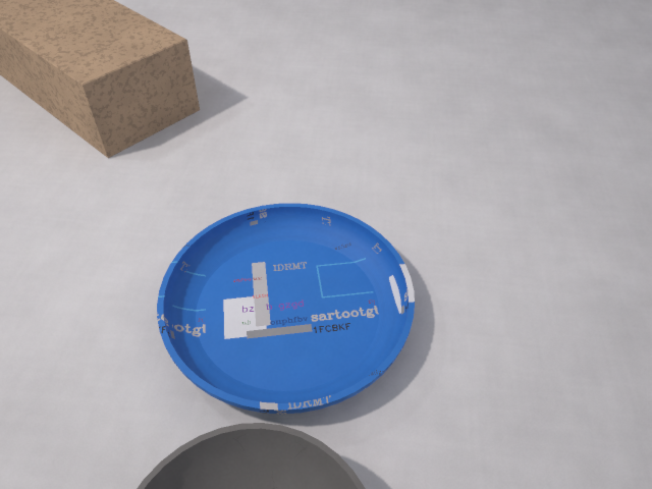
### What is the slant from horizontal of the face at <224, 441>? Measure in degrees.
68°

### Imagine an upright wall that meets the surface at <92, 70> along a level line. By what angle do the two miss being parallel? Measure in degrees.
90°

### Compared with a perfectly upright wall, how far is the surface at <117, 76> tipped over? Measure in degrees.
1°

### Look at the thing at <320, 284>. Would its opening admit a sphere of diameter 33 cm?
No

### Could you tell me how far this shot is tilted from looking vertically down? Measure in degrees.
42°

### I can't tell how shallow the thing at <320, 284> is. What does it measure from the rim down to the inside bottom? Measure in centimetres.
2 cm

